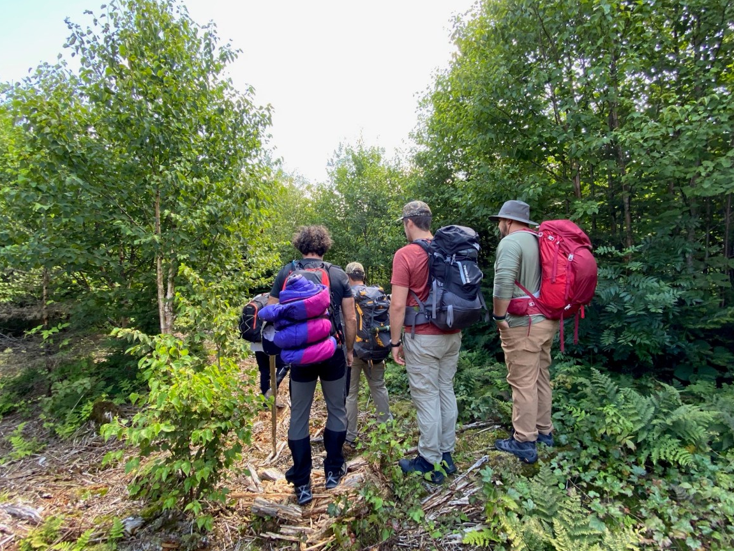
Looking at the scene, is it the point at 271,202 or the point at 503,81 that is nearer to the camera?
the point at 503,81

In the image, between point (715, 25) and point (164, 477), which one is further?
point (715, 25)

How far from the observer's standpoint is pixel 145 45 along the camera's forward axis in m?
4.47

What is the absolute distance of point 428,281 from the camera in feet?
9.17

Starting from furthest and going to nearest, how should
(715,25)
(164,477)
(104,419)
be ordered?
(104,419) → (715,25) → (164,477)

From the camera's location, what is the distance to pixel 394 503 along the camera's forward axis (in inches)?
103

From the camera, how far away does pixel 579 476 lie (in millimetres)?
2789

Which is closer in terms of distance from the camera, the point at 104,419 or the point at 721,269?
the point at 721,269

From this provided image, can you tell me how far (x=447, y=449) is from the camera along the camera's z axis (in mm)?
2927

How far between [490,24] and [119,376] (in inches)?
328

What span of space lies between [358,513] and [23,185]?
5.47 meters

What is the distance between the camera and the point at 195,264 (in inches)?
208

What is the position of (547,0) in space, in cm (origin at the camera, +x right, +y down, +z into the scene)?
(229, -349, 413)

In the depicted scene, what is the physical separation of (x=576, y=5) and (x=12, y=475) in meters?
8.74

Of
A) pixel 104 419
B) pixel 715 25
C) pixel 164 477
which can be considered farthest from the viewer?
pixel 104 419

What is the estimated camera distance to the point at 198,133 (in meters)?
5.06

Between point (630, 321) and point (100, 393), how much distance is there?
7.67 m

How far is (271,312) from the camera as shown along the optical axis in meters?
2.56

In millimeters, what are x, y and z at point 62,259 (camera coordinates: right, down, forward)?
(-4118, -225, 4618)

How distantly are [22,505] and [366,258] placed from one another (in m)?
9.51

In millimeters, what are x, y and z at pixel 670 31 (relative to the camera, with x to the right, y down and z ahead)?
(3641, -2925, 3883)

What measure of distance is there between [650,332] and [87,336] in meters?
8.28

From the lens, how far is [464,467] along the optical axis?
3.03 meters
